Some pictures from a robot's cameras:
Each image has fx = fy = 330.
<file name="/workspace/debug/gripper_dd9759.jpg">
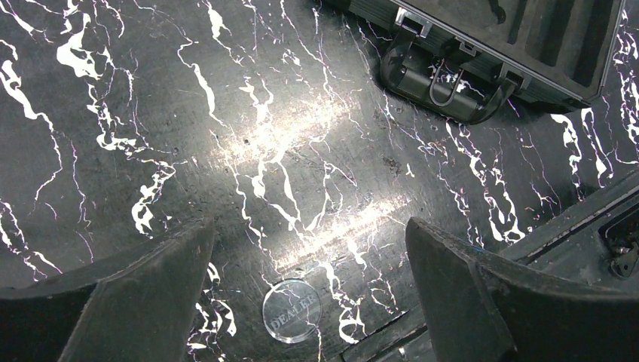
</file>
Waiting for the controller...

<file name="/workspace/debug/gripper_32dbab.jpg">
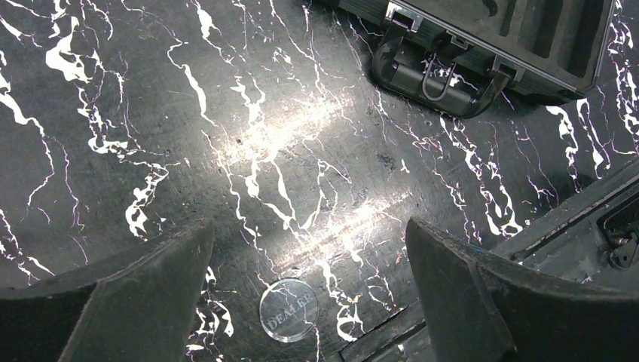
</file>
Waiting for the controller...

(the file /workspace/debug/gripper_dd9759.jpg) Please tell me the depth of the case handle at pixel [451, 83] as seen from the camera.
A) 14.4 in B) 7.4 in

A

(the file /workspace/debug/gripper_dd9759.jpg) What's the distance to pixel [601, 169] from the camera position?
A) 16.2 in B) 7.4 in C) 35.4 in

A

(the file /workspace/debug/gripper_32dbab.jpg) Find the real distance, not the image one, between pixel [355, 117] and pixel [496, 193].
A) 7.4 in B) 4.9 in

A

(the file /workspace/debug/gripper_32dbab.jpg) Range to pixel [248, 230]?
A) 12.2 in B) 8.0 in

A

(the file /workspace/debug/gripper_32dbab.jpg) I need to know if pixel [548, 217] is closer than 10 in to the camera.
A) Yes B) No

B

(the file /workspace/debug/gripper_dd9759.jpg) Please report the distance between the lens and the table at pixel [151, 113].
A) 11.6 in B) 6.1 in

A

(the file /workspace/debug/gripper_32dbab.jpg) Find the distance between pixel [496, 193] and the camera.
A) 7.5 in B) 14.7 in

B

